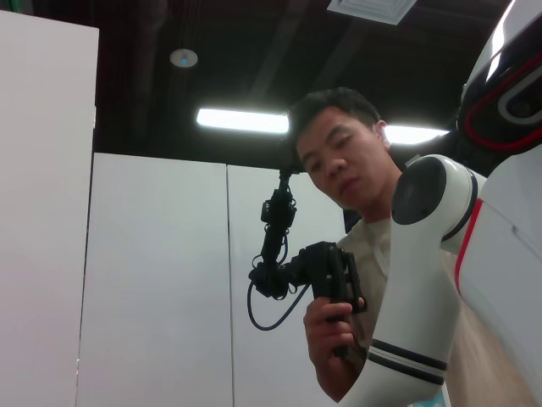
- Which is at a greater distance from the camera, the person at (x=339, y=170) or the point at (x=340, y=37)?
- The point at (x=340, y=37).
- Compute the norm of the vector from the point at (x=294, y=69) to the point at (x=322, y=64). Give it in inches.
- 7.9 inches.
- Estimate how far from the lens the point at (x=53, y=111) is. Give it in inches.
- 33.2 inches.
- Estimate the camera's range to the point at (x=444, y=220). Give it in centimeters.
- 45.6 centimeters.
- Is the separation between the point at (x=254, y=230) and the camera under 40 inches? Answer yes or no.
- No.
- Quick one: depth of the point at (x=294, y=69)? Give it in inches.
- 145.5 inches.
